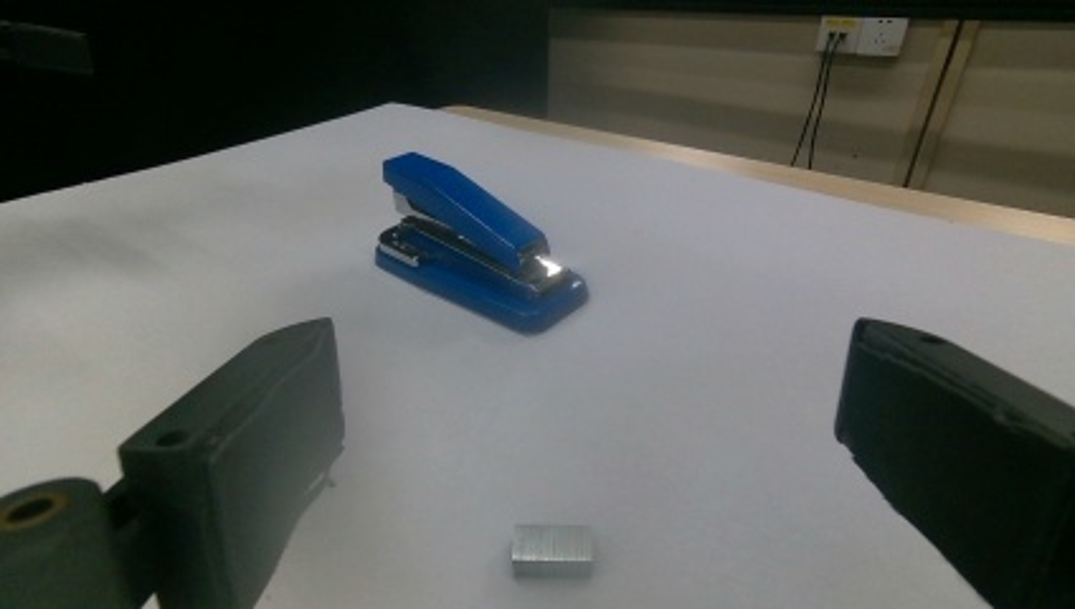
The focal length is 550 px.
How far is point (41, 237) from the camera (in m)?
0.399
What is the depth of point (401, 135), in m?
0.566
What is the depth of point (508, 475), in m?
0.197
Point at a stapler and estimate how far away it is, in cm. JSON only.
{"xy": [465, 247], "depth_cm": 29.7}
